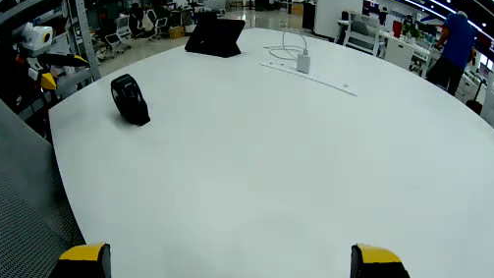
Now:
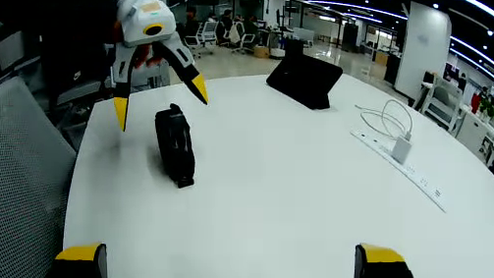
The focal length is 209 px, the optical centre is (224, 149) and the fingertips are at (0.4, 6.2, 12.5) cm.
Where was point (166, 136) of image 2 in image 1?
[121, 95]
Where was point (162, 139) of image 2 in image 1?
[120, 97]
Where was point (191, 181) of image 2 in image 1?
[148, 119]
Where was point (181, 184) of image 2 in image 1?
[140, 124]
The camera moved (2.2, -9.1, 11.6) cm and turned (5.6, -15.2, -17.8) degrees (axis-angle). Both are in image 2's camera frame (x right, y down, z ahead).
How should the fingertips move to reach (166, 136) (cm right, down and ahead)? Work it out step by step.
In image 1: (121, 95)
Lens distortion: too large to triangulate
Estimated depth ≈ 27.6 cm
Right of the camera ≈ -7.9 cm
Down from the camera ≈ -1.9 cm
From the fingertips = (right, down, depth) − fingertips = (-7.9, -1.9, 27.6) − (0.4, 6.2, 12.5) = (-8.3, -8.1, 15.1) cm
Would the fingertips close on that exact spot? no
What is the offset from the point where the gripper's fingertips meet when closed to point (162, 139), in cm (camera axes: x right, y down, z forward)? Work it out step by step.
In image 1: (120, 97)
Lens distortion: too large to triangulate
Estimated depth ≈ 28.3 cm
Right of the camera ≈ -8.6 cm
Down from the camera ≈ -1.4 cm
From the fingertips = (right, down, depth) − fingertips = (-8.6, -1.4, 28.3) − (0.4, 6.2, 12.5) = (-9.0, -7.6, 15.8) cm
Would the fingertips close on that exact spot? no
